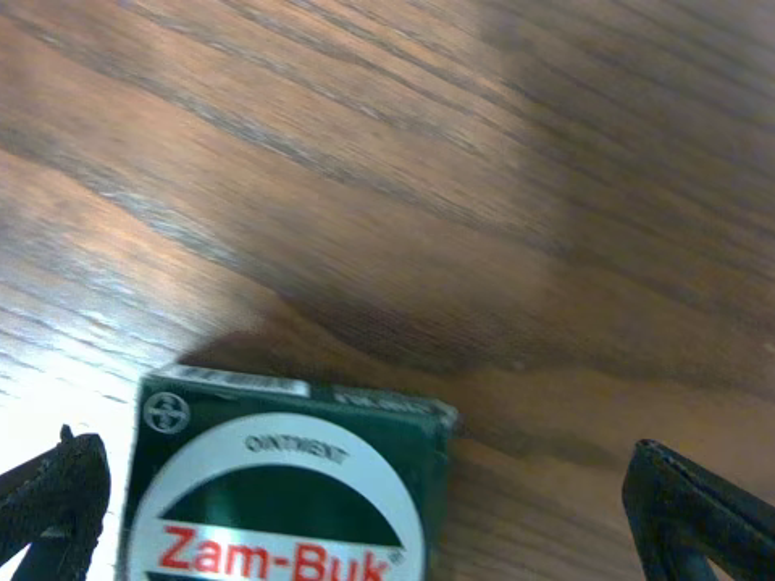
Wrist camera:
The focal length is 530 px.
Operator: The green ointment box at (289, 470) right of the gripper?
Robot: nope
